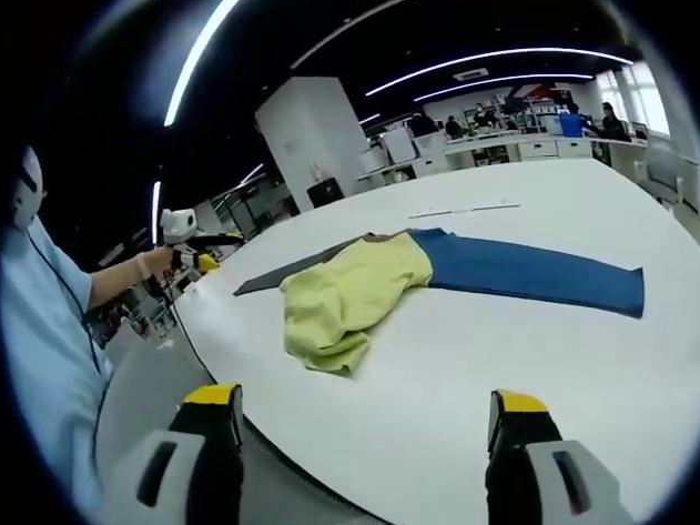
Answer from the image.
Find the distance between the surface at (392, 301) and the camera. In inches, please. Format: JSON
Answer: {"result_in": 11.7}
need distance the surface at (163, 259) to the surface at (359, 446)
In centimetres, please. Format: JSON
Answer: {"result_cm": 51.2}
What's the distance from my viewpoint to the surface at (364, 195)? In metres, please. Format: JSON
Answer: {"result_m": 1.253}
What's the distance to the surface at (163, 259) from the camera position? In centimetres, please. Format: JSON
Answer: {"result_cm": 39.5}
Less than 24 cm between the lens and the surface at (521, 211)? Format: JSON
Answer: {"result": false}
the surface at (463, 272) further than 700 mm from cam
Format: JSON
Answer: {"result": false}
